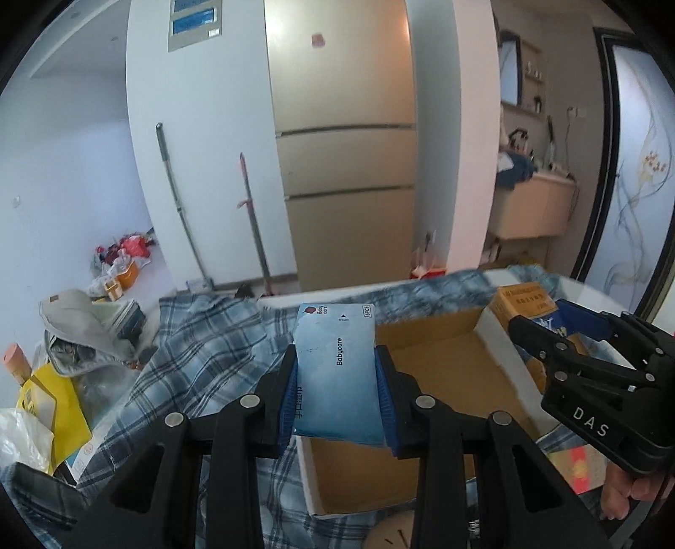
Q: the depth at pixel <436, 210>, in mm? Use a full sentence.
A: Pixel <436, 210> sits 1303 mm from the camera.
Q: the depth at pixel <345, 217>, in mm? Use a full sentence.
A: Pixel <345, 217> sits 995 mm from the camera.
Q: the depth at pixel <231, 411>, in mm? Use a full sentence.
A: Pixel <231, 411> sits 66 mm from the camera.
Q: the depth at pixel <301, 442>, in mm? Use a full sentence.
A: Pixel <301, 442> sits 174 mm from the camera.
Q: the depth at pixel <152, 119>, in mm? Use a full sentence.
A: Pixel <152, 119> sits 966 mm from the camera.
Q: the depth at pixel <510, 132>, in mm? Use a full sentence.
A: Pixel <510, 132> sits 1248 mm from the camera.
